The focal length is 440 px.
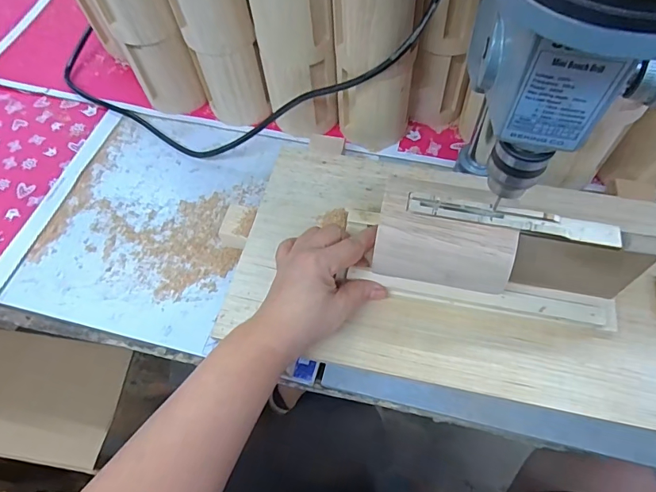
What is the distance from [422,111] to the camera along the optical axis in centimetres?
51.0

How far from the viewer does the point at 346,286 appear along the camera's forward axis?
355mm

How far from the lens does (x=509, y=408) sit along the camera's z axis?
0.362 meters

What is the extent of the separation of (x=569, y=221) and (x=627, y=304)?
0.113 metres

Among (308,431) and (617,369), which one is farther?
(308,431)

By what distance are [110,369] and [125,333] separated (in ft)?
0.863

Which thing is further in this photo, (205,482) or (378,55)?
(378,55)

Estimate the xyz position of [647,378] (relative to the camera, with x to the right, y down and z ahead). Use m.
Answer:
(0.246, 0.102, 0.331)

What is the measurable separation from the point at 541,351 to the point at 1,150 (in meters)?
0.608

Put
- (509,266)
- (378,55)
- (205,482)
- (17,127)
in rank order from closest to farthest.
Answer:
1. (205,482)
2. (509,266)
3. (378,55)
4. (17,127)

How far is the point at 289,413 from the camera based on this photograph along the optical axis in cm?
48.1

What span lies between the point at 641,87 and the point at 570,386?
222 millimetres

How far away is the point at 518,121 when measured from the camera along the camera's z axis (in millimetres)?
215

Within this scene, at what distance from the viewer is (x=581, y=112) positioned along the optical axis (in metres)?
0.200

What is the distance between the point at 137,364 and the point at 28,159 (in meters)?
0.265

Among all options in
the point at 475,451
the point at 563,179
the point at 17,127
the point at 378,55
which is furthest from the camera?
the point at 475,451

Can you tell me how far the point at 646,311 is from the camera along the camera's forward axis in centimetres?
35.6

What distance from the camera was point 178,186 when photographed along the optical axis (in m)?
0.492

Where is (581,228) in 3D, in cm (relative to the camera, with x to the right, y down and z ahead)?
(17.9, -1.3, 30.5)

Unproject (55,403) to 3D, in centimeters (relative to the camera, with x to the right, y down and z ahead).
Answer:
(-35.0, 20.3, 59.2)

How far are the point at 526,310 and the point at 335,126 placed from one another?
0.299 m

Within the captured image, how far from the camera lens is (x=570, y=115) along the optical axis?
203mm

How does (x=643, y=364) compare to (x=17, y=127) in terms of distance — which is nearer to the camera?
(x=643, y=364)
